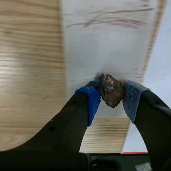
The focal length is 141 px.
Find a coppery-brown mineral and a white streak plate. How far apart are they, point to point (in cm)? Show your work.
Coppery-brown mineral: at (111, 92), depth ≈ 12.5 cm
White streak plate: at (102, 53), depth ≈ 10.0 cm
Offset in the image plane ≈ 2.9 cm
Depth offset = 12.5 − 10.0 = 2.5 cm
Total distance = √(offset in the image plane² + depth offset²) = √(2.9² + 2.5²) = 3.8 cm
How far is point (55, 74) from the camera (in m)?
0.12
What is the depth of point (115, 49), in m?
0.10
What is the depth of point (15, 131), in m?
0.16
